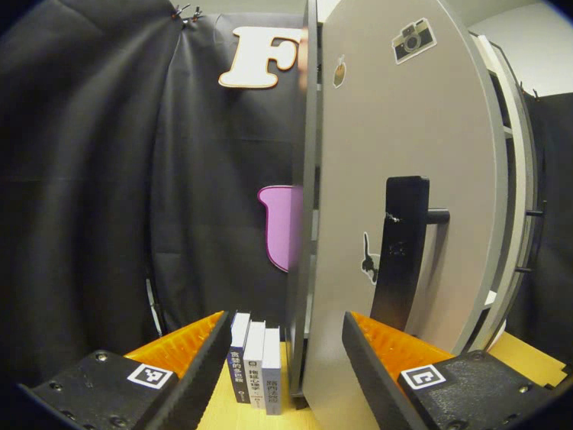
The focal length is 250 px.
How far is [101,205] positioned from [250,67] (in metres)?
0.59

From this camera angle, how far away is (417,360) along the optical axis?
0.08m

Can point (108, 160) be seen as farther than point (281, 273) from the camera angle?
No

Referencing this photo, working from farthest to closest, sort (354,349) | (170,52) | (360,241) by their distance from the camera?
1. (170,52)
2. (360,241)
3. (354,349)

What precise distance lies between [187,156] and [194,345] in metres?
0.64

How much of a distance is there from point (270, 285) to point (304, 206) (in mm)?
476

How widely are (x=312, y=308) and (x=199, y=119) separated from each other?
0.62 m

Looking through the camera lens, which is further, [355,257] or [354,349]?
[355,257]

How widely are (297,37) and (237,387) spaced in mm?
1129

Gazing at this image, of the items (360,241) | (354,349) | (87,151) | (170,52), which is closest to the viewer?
(354,349)

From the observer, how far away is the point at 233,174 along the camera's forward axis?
0.67 m

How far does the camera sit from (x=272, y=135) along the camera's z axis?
2.124ft

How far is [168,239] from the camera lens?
627 mm

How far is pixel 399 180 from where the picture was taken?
125 mm

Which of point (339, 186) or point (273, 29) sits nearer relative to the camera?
point (339, 186)

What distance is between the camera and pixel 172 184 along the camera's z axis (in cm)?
62.0

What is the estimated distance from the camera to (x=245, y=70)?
598mm

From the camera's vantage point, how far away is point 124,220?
19.80 inches

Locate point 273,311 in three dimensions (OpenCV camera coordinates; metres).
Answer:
(-0.042, 0.351, 0.723)

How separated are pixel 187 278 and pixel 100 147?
0.47 meters

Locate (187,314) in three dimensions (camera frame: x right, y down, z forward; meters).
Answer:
(-0.313, 0.355, 0.666)

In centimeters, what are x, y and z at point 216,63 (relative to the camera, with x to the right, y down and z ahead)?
(-22.3, -53.6, 60.5)

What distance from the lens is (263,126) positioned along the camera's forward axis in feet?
2.10
